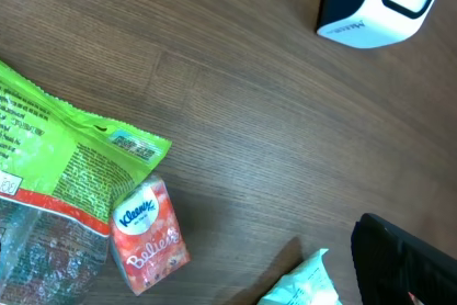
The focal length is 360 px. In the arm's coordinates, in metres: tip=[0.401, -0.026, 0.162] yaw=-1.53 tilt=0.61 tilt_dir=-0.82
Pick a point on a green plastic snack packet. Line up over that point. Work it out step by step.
Green plastic snack packet: at (34, 162)
Spot straight below the gripper: (71, 147)
Error right in the picture ~ -0.021 m
Error up in the picture ~ -0.008 m
Picture right, in the arm's axes = (cos(yaw), sin(yaw)) = (cos(-1.53), sin(-1.53)) = (0.041, -0.999)
Picture up, in the arm's axes = (-sin(yaw), cos(yaw)) = (0.999, 0.041)
Move = error right * picture right + error up * picture up = -0.021 * (0.041, -0.999) + (-0.008) * (0.999, 0.041) = (-0.009, 0.021) m
Target = tip + move = (0.401, -0.026) + (-0.009, 0.021) = (0.392, -0.005) m
Distance to move = sqrt((-0.009)**2 + 0.021**2) = 0.023 m
Lined up before the move (within 0.02 m)? 0.023 >= 0.02, so no
